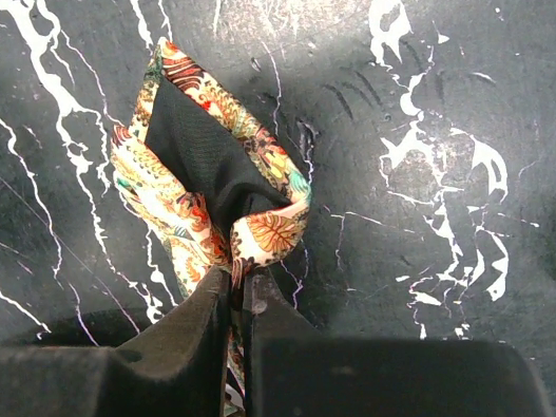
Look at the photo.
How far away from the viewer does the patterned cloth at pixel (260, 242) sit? 130 mm
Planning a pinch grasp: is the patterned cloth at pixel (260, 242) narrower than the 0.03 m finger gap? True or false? False
